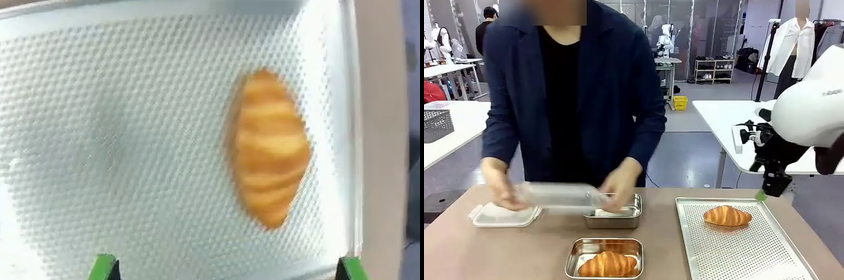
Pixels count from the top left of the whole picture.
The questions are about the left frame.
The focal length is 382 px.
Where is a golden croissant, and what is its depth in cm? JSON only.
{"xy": [270, 147], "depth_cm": 31.7}
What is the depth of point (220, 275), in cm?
37.4
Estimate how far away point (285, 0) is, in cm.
34.8
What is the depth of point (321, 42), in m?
0.368
